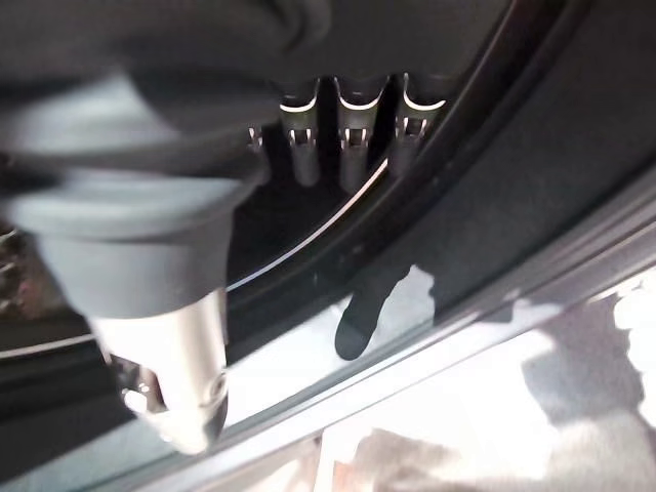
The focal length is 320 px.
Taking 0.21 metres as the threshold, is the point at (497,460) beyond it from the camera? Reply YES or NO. YES
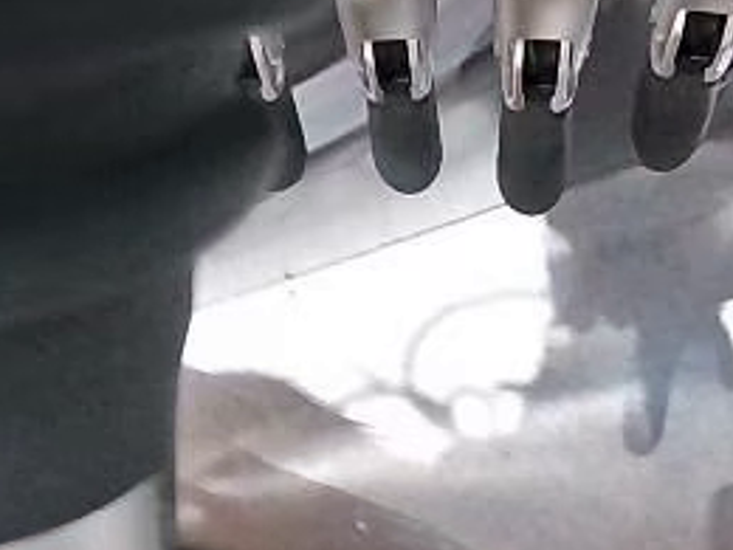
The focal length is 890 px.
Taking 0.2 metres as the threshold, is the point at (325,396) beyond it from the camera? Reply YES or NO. YES
